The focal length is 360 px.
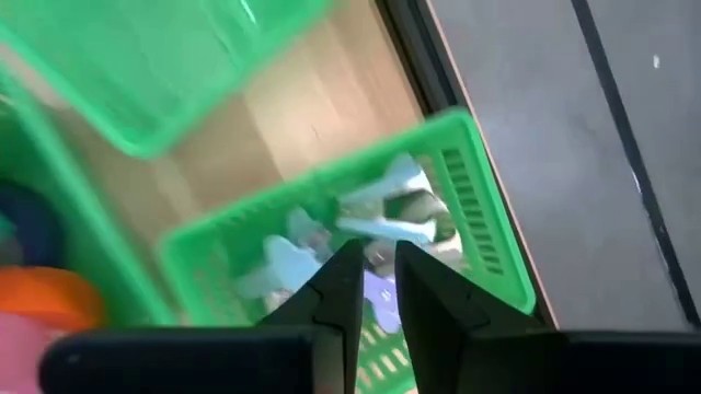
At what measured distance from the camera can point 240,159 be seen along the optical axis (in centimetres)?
19.8

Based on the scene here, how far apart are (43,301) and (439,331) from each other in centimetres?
15.5

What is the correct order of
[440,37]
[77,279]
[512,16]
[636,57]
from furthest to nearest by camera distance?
1. [636,57]
2. [512,16]
3. [440,37]
4. [77,279]

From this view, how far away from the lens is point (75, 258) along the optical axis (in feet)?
0.571

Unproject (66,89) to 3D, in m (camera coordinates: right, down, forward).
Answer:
(-0.101, -0.039, 0.126)

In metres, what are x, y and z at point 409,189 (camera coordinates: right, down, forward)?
(0.034, -0.004, 0.202)

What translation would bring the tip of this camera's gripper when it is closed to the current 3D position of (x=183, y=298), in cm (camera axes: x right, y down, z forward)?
(-7.6, 2.1, 3.0)

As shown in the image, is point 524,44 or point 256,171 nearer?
point 256,171

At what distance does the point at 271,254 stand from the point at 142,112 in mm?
97

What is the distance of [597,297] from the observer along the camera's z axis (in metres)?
0.794

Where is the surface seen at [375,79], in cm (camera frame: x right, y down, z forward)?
(1.5, -7.3, 21.9)

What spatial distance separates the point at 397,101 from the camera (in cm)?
22.3

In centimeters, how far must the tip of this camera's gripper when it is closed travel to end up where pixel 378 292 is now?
8.5

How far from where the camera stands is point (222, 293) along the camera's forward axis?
6.76 inches

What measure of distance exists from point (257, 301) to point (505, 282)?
0.138 meters

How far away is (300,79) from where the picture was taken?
8.12 inches

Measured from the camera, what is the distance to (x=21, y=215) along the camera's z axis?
0.154 metres

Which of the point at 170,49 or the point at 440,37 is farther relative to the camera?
the point at 440,37

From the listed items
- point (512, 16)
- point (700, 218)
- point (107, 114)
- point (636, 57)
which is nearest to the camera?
point (107, 114)

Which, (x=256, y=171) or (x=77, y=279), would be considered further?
(x=256, y=171)

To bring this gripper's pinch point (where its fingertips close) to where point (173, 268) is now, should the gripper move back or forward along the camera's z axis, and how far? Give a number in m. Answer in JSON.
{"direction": "forward", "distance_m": 0.029}

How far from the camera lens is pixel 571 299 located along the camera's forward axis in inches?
30.65

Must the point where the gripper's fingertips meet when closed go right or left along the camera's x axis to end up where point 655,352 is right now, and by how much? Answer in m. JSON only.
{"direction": "right", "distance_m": 0.018}

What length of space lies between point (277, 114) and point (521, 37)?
0.711m

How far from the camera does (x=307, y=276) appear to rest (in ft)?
0.567

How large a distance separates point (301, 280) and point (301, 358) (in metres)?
0.144

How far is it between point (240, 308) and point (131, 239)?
67 millimetres
